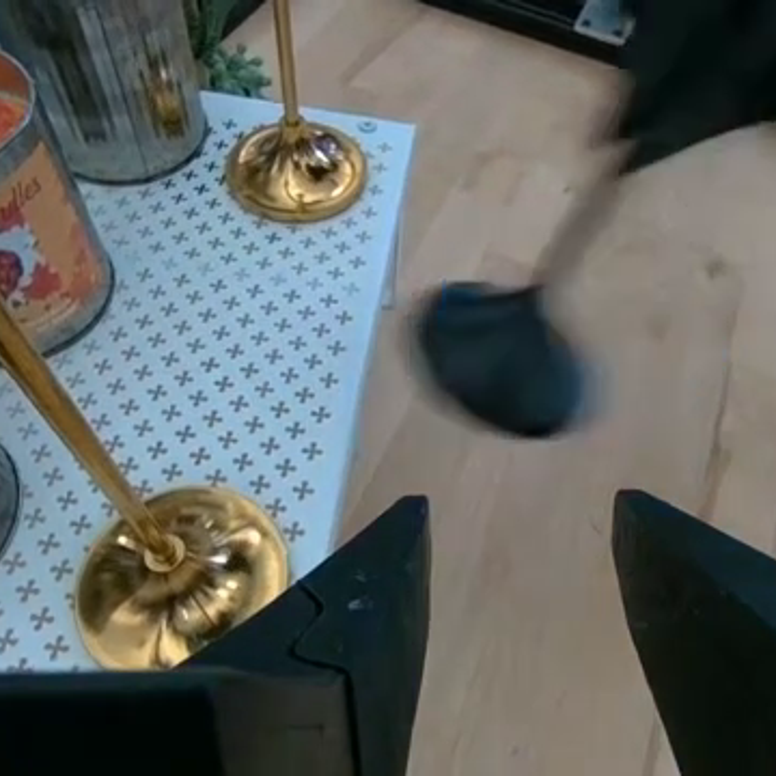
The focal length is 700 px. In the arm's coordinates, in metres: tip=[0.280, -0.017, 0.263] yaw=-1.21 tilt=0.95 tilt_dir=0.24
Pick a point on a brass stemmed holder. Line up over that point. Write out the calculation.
Brass stemmed holder: pixel (184, 570)
Spot straight below the gripper: (382, 750)
Offset right in the picture ≈ -0.075 m
Offset up in the picture ≈ 0.030 m
Picture right, in the arm's axes = (cos(yaw), sin(yaw)) = (cos(-1.21), sin(-1.21)) = (0.353, -0.936)
Picture up, in the arm's axes = (-sin(yaw), cos(yaw)) = (0.936, 0.353)
Move = offset right × picture right + offset up × picture up = -0.075 × (0.353, -0.936) + 0.030 × (0.936, 0.353) = (0.002, 0.081) m
Goal = tip + move = (0.280, -0.017) + (0.002, 0.081) = (0.282, 0.064) m
Distance to move = √(0.002² + 0.081²) = 0.081 m
Lined up to begin with (within 0.02 m)? 0.081 ≥ 0.02, so no
